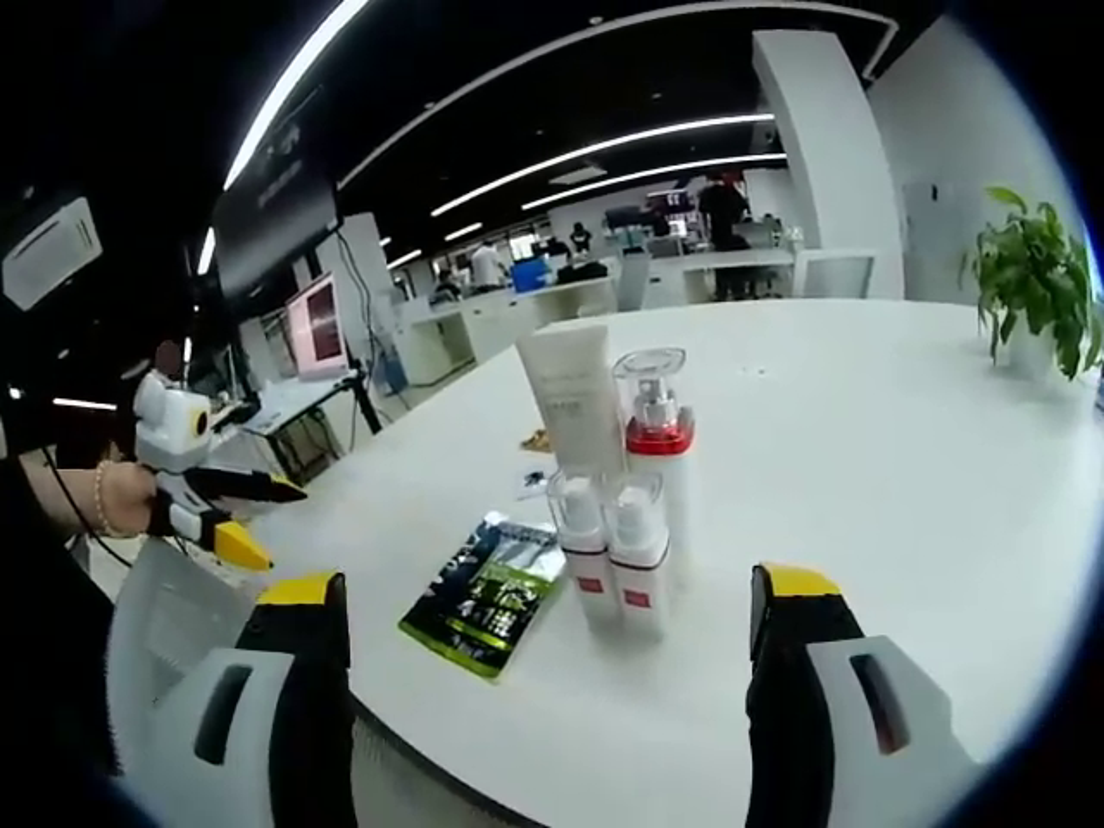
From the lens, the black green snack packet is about 10.4 in away.
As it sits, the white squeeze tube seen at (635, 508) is 4.8 in tall.
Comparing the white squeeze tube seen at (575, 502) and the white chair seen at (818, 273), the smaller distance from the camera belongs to the white squeeze tube.
